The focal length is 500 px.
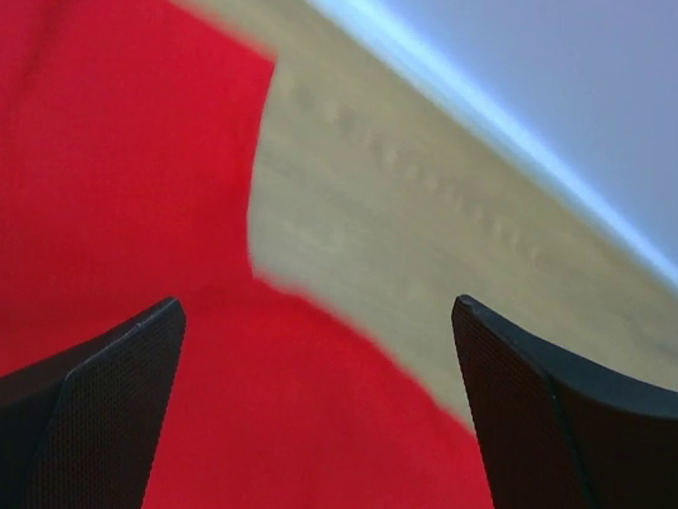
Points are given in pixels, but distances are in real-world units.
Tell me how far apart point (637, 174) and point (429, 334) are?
0.783ft

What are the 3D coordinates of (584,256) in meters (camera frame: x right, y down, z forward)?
(0.209, 0.002, 0.421)

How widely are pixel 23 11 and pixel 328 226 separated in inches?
7.47

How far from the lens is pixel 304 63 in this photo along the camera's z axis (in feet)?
1.003

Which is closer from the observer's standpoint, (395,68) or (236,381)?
(236,381)

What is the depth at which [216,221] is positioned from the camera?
0.884 feet

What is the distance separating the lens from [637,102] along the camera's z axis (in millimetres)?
348

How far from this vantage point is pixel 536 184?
0.399 metres

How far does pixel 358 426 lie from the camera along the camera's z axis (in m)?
0.308

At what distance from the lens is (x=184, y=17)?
269mm

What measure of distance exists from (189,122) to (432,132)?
0.564 feet

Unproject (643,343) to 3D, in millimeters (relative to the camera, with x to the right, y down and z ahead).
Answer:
(280, 82, 455)

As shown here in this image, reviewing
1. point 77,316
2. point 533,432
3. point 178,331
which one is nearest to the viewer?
point 533,432

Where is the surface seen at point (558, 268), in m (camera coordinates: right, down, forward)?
(0.180, 0.012, 0.406)

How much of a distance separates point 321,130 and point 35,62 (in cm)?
15.6

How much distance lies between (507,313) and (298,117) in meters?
0.212

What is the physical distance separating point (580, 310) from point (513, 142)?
0.152 meters

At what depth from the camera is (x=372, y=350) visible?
31.6 cm

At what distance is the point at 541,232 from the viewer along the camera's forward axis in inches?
15.65

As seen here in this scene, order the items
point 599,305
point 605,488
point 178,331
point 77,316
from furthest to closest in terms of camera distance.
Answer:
point 599,305, point 77,316, point 178,331, point 605,488

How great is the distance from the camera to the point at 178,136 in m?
0.260

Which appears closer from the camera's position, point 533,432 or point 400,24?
point 533,432

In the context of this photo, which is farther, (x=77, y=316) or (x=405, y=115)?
(x=405, y=115)
